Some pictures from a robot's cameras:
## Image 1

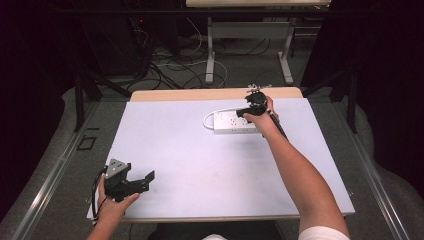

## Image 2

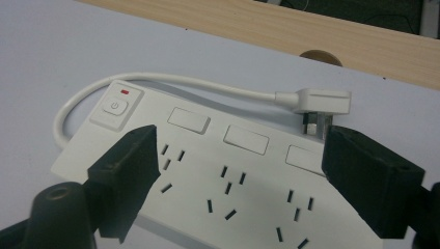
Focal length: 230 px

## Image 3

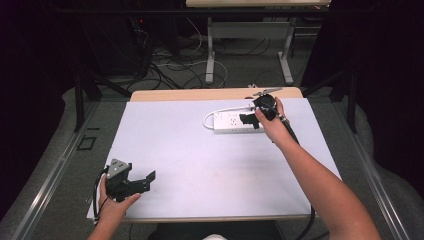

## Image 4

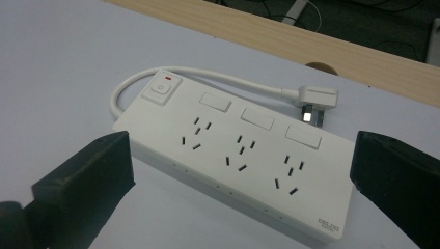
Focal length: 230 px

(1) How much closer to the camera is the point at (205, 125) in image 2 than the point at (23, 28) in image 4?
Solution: 170 mm
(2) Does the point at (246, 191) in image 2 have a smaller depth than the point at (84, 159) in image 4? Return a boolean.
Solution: false
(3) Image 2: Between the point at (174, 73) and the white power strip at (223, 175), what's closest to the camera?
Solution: the white power strip at (223, 175)
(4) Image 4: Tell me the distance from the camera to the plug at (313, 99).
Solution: about 212 mm
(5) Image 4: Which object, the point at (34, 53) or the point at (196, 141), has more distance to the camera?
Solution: the point at (34, 53)
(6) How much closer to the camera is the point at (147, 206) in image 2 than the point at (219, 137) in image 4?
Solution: 62 mm
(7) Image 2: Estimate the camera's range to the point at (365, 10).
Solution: about 1094 mm
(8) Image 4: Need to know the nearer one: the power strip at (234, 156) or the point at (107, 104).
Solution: the power strip at (234, 156)
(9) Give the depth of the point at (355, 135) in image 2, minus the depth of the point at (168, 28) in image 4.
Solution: -237 mm
